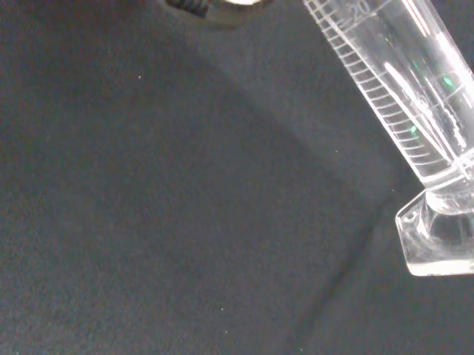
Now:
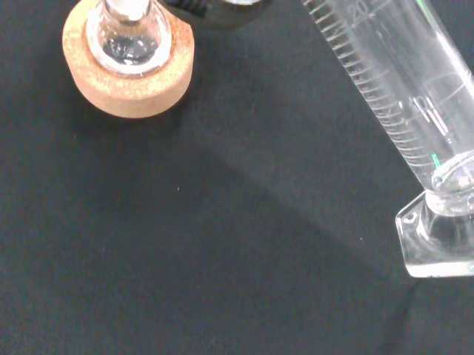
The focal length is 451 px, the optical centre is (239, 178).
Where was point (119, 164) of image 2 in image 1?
[68, 37]
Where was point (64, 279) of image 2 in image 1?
[0, 167]
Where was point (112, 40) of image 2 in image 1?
out of view
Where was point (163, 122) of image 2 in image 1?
out of view
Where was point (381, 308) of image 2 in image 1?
[346, 222]
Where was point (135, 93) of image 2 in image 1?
out of view
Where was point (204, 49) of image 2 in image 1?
out of view
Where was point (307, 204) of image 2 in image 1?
[283, 108]
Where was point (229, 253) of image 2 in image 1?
[194, 154]
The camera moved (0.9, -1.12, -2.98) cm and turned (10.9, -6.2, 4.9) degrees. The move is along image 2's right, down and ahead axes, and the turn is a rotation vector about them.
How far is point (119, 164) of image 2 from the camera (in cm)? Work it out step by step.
Same point in image 1: (68, 37)
Lens distortion: small
With the camera's turn undone = (68, 37) rotated by (-10.9, 6.2, -4.9) degrees = (120, 142)
Disparity in y = 142 − 164 = -22 px
Pixels from centre = 142 − 178 = -36 px
Depth = (focal length × move down − pixels from centre × move ahead) / disparity = (451 × (-1.12) − (-36) × (-2.98)) / (-22) = (-505.12 − 107.28) / (-22) = -612.4 / (-22) = 27.8 cm
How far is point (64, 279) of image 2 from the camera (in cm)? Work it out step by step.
Same point in image 1: (0, 167)
Lens distortion: small
With the camera's turn undone = (0, 167) rotated by (-10.9, 6.2, -4.9) degrees = (59, 270)
Disparity in y = 270 − 279 = -9 px, too small to triangulate
Depth by eye ≈ 26.3 cm
